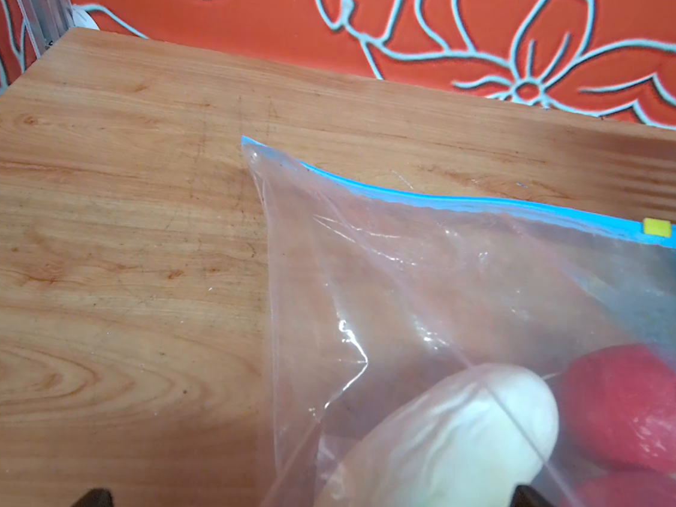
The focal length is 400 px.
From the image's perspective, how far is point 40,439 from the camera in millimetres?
162

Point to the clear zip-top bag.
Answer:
(470, 293)

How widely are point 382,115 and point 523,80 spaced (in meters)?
0.186

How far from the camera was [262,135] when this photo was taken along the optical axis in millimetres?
333

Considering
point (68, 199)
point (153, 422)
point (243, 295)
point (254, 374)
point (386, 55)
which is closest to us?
point (153, 422)

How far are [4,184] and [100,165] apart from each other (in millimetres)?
59

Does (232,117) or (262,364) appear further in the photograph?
(232,117)

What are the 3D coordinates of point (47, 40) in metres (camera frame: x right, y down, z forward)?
(-0.307, -0.209, 0.414)

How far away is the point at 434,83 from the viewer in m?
0.466

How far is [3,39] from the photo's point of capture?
37.2 cm

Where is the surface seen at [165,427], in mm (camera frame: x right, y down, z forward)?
(-80, 75, 176)

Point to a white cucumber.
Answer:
[426,479]

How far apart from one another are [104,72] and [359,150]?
23.6 cm

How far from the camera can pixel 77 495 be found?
0.152 m

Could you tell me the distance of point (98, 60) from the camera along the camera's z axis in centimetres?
36.3

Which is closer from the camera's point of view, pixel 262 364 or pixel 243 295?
pixel 262 364

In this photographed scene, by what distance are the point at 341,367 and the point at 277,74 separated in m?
0.296

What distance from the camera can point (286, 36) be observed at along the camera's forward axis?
434mm

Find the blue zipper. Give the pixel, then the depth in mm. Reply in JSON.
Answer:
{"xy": [440, 202], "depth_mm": 315}

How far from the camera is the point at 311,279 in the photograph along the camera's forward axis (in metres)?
0.246
